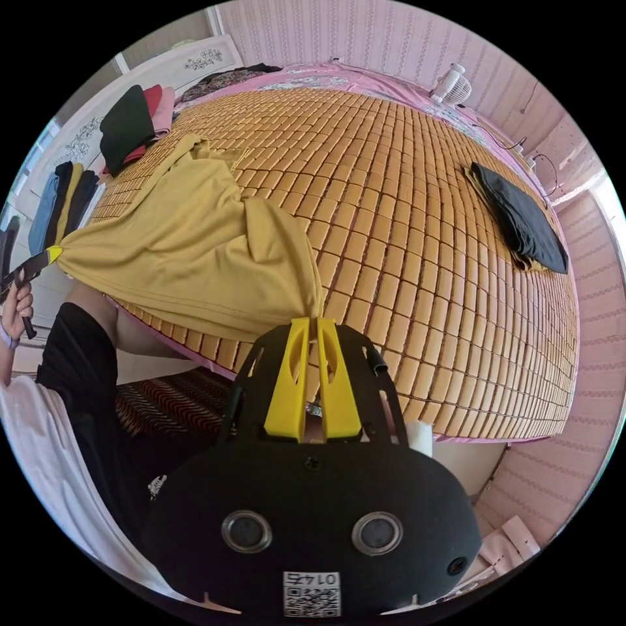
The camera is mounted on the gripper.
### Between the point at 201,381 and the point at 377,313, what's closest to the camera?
point at 377,313

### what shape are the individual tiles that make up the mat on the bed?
rectangular

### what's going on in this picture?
someone is using hand-held grippers with yellow tips to hold up a mustard-colored piece of clothing over a bed covered with a tiled mat.

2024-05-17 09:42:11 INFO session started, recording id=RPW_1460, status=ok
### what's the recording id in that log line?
the recording id is RPW_1460.

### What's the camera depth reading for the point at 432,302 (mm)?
180

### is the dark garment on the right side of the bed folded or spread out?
folded up

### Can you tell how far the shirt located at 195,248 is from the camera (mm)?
181

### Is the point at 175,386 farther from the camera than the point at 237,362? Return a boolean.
True

